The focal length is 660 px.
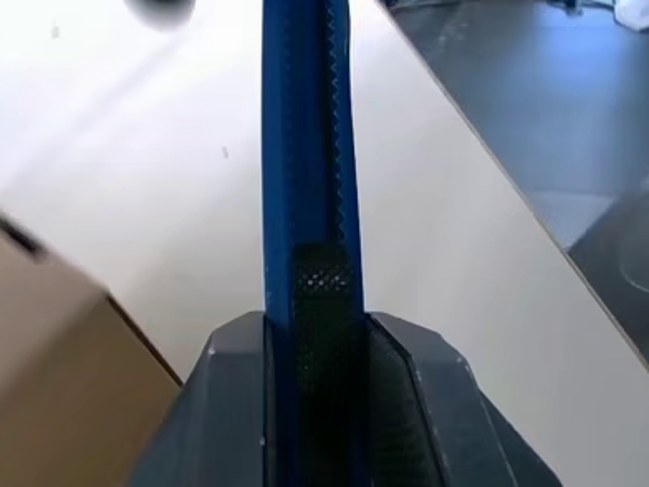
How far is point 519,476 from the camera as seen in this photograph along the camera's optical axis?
0.064 meters

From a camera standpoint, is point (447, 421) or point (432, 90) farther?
point (432, 90)

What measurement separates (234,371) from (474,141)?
0.779 feet

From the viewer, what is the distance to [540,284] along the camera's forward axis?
0.765 ft

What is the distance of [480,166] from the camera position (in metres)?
0.280

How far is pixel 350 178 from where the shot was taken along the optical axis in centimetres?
10.5

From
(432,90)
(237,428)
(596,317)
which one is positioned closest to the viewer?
(237,428)

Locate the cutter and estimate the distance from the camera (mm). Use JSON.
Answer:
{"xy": [303, 226], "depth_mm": 99}

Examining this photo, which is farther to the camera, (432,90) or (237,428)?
(432,90)

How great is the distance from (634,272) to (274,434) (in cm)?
33.6

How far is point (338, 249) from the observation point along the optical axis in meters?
0.097

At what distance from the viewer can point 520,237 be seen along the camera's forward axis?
0.819 ft

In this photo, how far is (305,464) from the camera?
8.5cm

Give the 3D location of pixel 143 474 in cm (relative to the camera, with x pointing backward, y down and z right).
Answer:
(-6.2, 2.3, -1.8)

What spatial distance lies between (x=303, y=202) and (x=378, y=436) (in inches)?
1.47

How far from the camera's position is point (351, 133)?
0.362 feet

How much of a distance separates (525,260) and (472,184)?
0.046 m

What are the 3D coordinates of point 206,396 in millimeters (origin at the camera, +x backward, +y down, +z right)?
(-69, 17, -13)
